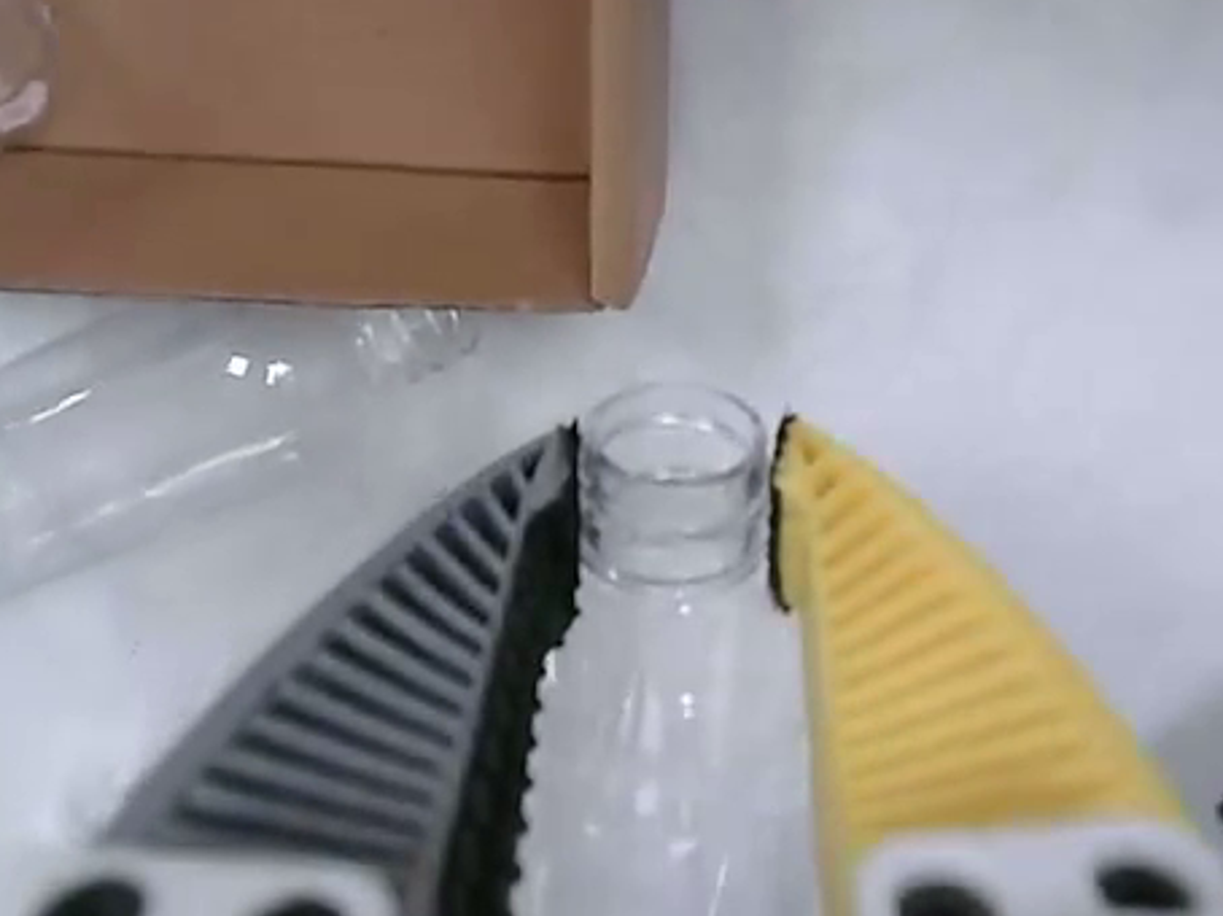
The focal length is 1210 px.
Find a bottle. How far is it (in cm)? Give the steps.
Pixel: (157, 416)
Edge pixels: (108, 316), (187, 510)
Apparent span = sqrt((187 - 108)^2 + (510 - 316)^2) = 209 px
Real span ≈ 4.2 cm
Distance = focal length * real span / apparent span = 1210 * 4.2 / 209 = 24.3 cm
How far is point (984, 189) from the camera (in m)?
0.207
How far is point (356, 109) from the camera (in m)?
0.206
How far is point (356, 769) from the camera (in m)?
0.086
